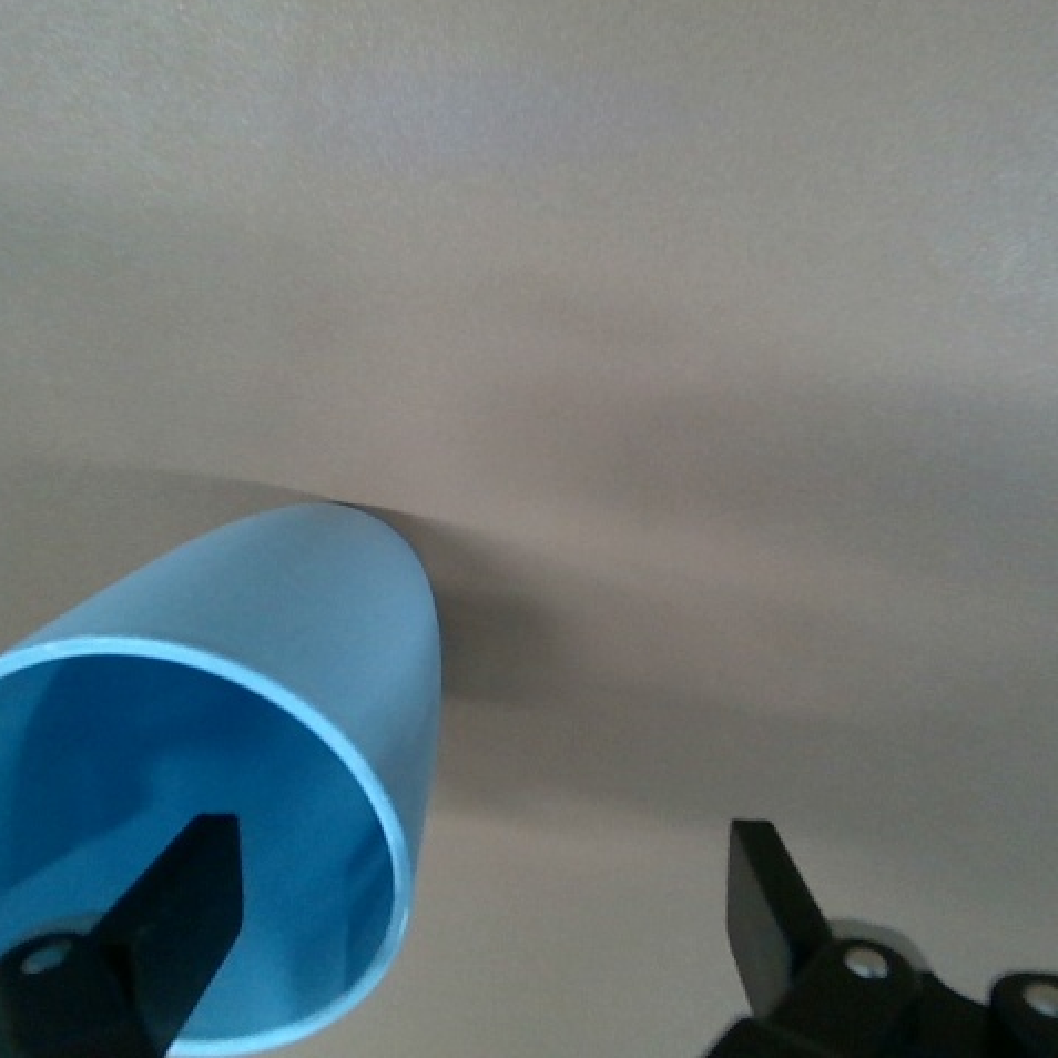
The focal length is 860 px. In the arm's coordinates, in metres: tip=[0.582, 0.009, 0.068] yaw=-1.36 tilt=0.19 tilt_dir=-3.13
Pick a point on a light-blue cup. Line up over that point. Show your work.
Light-blue cup: pixel (256, 675)
Where the gripper would land: (515, 671)
Offset right in the image ≈ -0.029 m
Offset up in the image ≈ 0.051 m
Image right, in the arm's axes = (cos(yaw), sin(yaw)) = (cos(-1.36), sin(-1.36)) = (0.209, -0.978)
Image up, in the arm's axes = (-sin(yaw), cos(yaw)) = (0.978, 0.209)
Move = offset right × image right + offset up × image up = -0.029 × (0.209, -0.978) + 0.051 × (0.978, 0.209) = (0.044, 0.039) m
New position = tip + move = (0.582, 0.009) + (0.044, 0.039) = (0.626, 0.048) m
Distance to move = √(0.044² + 0.039²) = 0.059 m
Lined up before the move (within 0.02 m)? 0.059 ≥ 0.02, so no
